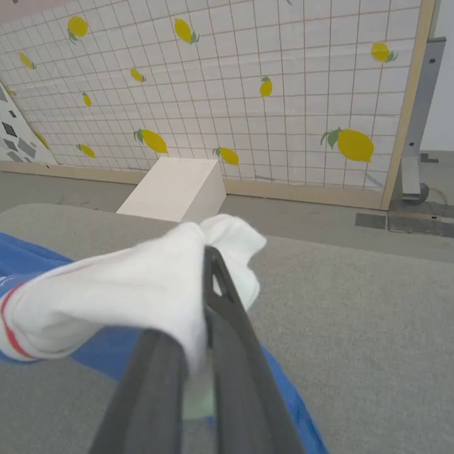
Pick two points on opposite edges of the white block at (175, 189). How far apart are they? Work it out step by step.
Actual size ≈ 28.6 cm
Edges: (136, 187), (225, 192)
Size in the image = sqrt((225 - 136)^2 + (192 - 187)^2) = 89 px
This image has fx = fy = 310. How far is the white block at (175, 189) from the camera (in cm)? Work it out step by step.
Depth = focal length * actual size / size in the image = 310 * 28.6 / 89 = 99.6 cm
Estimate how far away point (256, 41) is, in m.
0.680
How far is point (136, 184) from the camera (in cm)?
126.0
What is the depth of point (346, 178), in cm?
82.7
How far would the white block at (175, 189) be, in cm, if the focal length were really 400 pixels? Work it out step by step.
Depth = focal length * actual size / size in the image = 400 * 28.6 / 89 = 128.5 cm
